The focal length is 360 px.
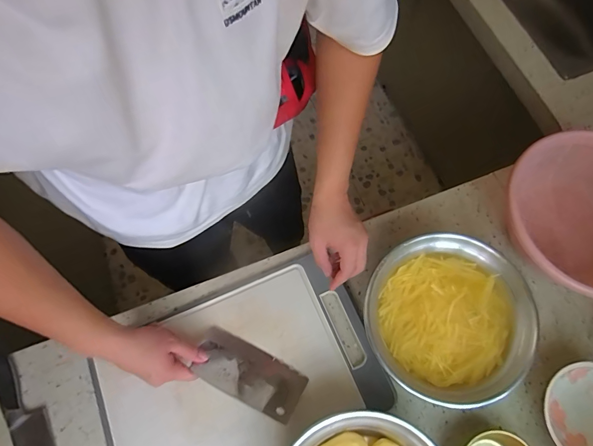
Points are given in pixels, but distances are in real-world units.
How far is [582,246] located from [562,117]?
0.938 ft

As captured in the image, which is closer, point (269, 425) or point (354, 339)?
point (269, 425)

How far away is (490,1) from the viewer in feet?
2.831

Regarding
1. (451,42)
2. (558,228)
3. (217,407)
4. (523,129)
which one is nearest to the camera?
(217,407)

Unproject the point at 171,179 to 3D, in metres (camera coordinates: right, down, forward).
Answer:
(-0.143, -0.049, 0.449)

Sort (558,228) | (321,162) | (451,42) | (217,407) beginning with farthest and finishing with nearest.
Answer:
(451,42) → (558,228) → (217,407) → (321,162)

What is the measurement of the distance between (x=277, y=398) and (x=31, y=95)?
46.8 cm

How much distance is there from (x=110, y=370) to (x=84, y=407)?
0.067 metres

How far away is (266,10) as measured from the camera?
0.296 m

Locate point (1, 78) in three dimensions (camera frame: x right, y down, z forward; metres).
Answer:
(-0.173, -0.084, 0.243)

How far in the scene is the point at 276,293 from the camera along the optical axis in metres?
0.630

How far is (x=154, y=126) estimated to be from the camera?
1.122 feet

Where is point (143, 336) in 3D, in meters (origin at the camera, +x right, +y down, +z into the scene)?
(-0.210, 0.162, 0.524)

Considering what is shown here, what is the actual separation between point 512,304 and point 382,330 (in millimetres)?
216

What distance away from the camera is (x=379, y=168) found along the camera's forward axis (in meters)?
1.556

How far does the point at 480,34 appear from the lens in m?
0.875

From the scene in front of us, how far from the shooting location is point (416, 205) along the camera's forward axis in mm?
683

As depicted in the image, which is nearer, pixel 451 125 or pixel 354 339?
pixel 354 339

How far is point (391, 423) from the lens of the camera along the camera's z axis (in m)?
0.469

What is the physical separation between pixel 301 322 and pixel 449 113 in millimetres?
814

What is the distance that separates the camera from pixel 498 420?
0.522 m

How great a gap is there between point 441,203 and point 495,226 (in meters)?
0.110

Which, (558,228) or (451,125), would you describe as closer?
(558,228)
